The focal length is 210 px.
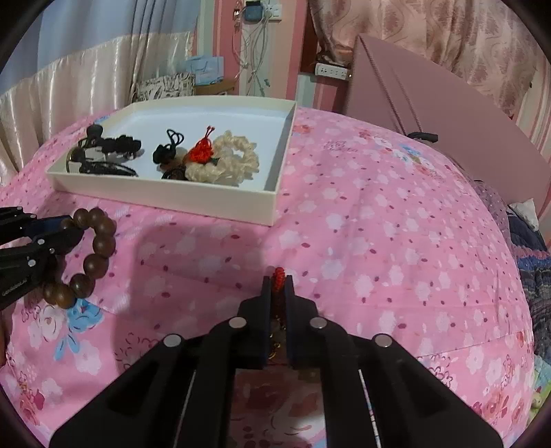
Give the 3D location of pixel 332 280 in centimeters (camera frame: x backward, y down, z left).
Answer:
(-13.3, 3.5, -3.7)

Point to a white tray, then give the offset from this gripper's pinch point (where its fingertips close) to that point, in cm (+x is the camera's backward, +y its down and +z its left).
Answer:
[165, 195], offset (-2.3, -6.1, 8.9)

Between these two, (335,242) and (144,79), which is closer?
(335,242)

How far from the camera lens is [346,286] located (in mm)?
130

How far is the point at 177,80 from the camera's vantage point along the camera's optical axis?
56.0cm

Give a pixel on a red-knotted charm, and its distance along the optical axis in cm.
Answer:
[278, 276], 12.1 cm

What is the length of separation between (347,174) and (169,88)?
0.718 meters

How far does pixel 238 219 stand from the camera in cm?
16.1

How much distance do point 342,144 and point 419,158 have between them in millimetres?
155

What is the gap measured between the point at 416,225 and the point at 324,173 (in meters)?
0.109

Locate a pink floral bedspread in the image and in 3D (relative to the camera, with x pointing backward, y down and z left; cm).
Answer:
(379,213), at (-17.7, -1.1, -9.4)

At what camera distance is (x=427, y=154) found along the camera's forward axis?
12.36 inches

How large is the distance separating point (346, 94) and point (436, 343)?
0.934 meters

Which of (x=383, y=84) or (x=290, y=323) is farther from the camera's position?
(x=383, y=84)

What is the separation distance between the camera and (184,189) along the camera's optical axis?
0.478 ft

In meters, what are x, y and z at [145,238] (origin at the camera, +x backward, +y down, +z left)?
(-0.143, 0.010, 0.102)

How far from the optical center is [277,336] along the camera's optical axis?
0.350ft

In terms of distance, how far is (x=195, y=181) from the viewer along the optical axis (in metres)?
0.163

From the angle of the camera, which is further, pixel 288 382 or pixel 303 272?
pixel 303 272

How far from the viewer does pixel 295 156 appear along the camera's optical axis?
234 mm
